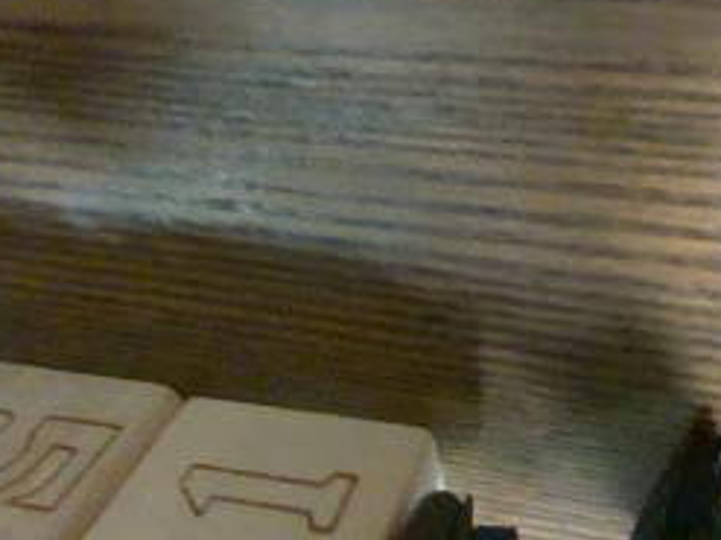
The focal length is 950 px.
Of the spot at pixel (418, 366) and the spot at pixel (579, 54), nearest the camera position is the spot at pixel (579, 54).
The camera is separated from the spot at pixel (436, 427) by 0.10 meters.
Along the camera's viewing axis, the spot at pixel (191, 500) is 0.10 meters out.
